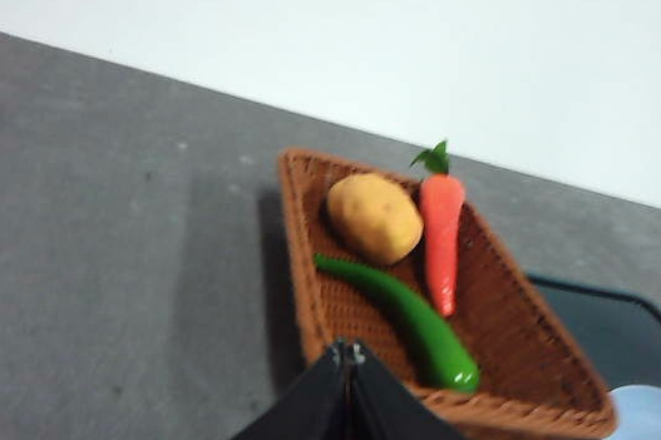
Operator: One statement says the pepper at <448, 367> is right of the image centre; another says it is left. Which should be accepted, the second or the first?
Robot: the first
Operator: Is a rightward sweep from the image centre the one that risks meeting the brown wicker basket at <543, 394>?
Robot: yes
